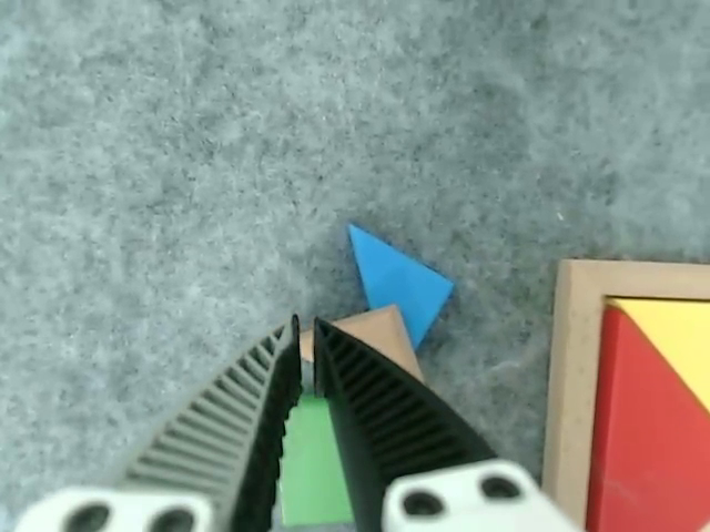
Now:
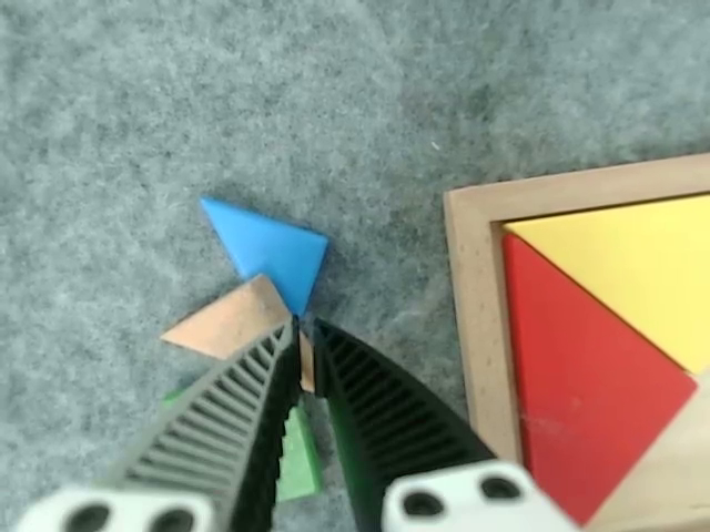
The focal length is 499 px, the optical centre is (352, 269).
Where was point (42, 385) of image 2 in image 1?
[155, 369]
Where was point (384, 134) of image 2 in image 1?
[515, 197]
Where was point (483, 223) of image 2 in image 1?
[596, 294]
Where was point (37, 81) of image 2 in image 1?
[218, 90]
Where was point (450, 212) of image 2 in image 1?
[568, 279]
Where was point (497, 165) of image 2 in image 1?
[612, 244]
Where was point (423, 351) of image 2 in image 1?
[513, 401]
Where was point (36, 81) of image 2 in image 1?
[217, 89]
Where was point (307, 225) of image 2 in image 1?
[432, 266]
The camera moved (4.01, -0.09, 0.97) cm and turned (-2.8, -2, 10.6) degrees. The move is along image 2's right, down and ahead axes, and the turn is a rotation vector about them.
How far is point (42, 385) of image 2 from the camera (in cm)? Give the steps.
Same point in image 1: (155, 369)
Lens distortion: small
With the camera's turn undone = (155, 369) rotated by (2.8, 2, -10.6) degrees = (196, 375)
Shift in x = 196 - 42 = 154 px
Pixels from centre = 196 - 352 = -156 px
Depth = (focal length * move right - pixels from centre * move ahead) / shift = (499 * 4.01 - (-156) * 0.97) / 154 = (2000.99 - (-151.32)) / 154 = 2152.31 / 154 = 14.0 cm
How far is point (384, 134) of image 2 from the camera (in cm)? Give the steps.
Same point in image 1: (515, 197)
Lens distortion: small
With the camera's turn undone = (515, 197) rotated by (2.8, 2, -10.6) degrees = (517, 140)
Shift in x = 517 - 384 = 133 px
Pixels from centre = 517 - 352 = 165 px
Depth = (focal length * move right - pixels from centre * move ahead) / shift = (499 * 4.01 - 165 * 0.97) / 133 = (2000.99 - 160.05) / 133 = 1840.94 / 133 = 13.8 cm
